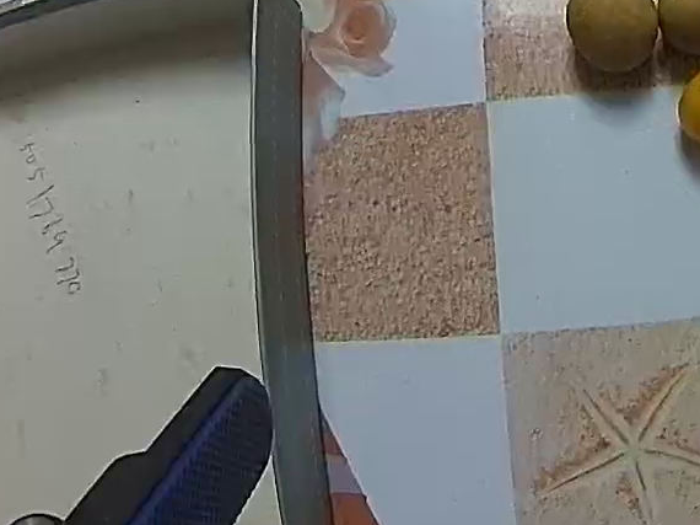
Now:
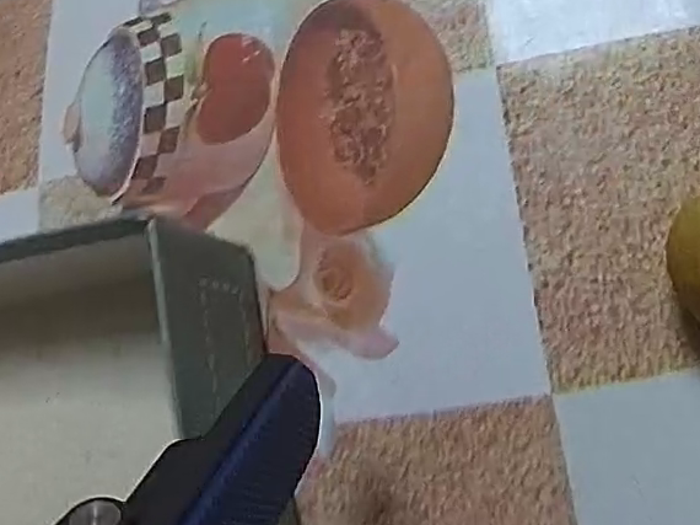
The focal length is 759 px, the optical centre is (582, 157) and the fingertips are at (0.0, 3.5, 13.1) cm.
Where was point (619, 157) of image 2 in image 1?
out of view
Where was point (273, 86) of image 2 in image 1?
out of view
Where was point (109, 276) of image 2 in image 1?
[207, 11]
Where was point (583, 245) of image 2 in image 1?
[519, 14]
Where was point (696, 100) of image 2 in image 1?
out of view
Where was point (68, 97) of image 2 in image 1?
out of view
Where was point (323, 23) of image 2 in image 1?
out of view
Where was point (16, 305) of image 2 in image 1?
[113, 42]
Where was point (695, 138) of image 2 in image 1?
out of view
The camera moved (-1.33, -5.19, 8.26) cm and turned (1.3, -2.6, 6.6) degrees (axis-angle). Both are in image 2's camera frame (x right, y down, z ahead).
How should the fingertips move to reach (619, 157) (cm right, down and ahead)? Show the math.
Match in image 1: out of view, so can't triangulate
Depth by eye ≈ 14.6 cm
Right of the camera = (x - centre x) * depth / focal length = (619 - 582) * 14.6 / 759 = 0.7 cm
Down from the camera = (y - centre y) * depth / focal length = (157 - 157) * 14.6 / 759 = 0.0 cm
From the fingertips = (right, down, depth) - fingertips = (0.7, 0.0, 14.6) - (0.0, 3.5, 13.1) = (0.7, -3.5, 1.5) cm
If I closed now, would that point be between the fingertips? no
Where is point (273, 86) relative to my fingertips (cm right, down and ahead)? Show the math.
Match in image 1: out of view, so can't triangulate
Depth by eye ≈ 15.9 cm
Right of the camera ≈ -6.9 cm
Down from the camera ≈ -1.6 cm
From the fingertips = (right, down, depth) - fingertips = (-6.9, -1.6, 15.9) - (0.0, 3.5, 13.1) = (-6.9, -5.1, 2.8) cm
If I closed now, would that point be between the fingertips? no
